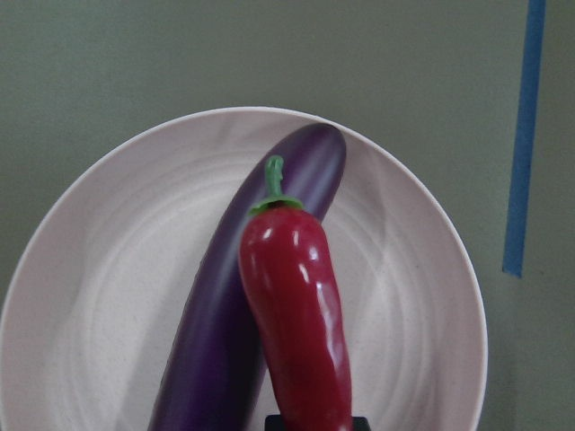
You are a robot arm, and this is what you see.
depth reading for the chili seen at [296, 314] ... 129 millimeters
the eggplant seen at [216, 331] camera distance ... 158 millimeters
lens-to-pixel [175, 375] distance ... 159 millimeters
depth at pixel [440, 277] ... 196 millimeters
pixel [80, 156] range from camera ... 242 millimeters
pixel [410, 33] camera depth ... 251 millimeters
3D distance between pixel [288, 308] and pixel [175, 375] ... 61 millimeters
